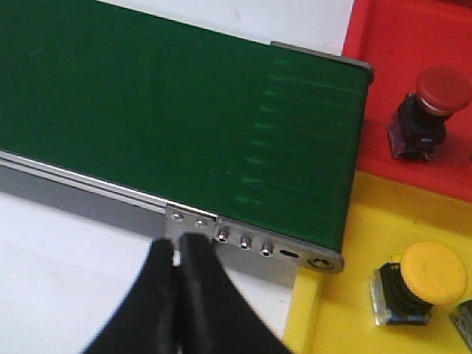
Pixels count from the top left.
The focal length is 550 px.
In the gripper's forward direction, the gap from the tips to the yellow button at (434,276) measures 16.9 cm.
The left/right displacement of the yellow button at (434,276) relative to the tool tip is 14.2 cm to the right.
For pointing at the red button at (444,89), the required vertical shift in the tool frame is down.
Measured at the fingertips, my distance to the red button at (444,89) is 32.7 cm.
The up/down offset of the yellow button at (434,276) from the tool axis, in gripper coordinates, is 11.7 cm down.
